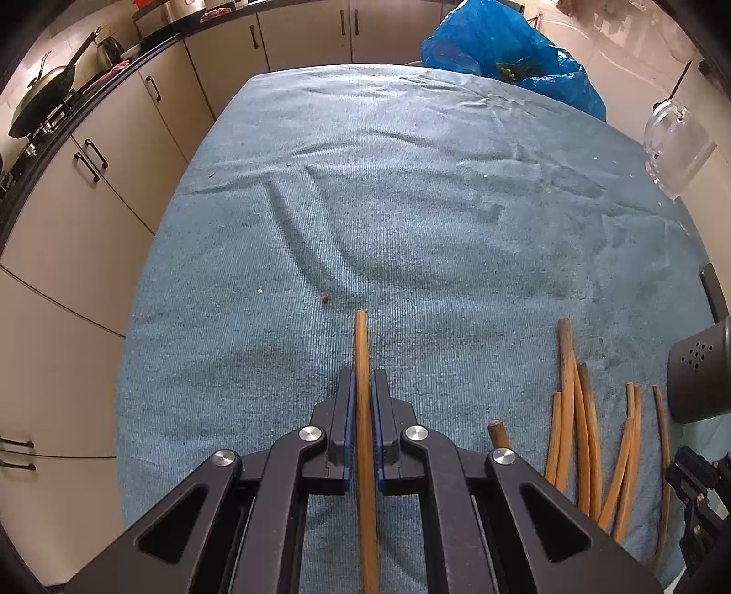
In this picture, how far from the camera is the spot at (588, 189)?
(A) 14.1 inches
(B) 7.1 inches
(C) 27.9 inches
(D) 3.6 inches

(B) 7.1 inches

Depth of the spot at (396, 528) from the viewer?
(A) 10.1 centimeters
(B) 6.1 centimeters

(A) 10.1 centimeters

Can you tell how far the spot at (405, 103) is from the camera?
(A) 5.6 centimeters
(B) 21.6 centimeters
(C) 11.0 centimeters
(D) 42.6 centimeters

(B) 21.6 centimeters

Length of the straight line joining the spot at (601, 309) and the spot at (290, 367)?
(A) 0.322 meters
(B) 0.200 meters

(B) 0.200 meters

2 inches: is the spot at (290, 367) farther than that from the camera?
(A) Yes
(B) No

(A) Yes

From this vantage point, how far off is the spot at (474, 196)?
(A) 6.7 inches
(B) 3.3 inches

(A) 6.7 inches

